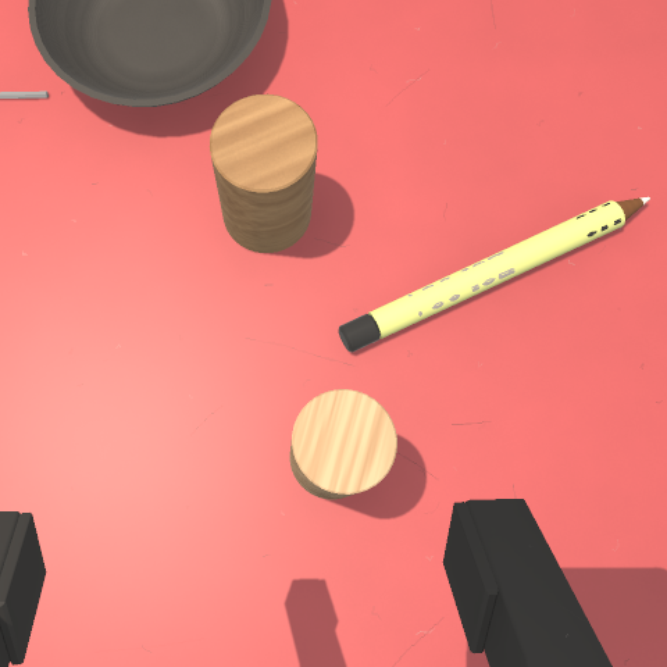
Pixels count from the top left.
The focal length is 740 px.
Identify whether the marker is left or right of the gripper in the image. right
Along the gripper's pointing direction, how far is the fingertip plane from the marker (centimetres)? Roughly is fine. about 17 cm
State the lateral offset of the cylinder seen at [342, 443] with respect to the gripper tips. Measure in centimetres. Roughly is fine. right 3 cm
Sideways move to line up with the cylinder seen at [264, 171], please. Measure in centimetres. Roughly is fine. right 1 cm
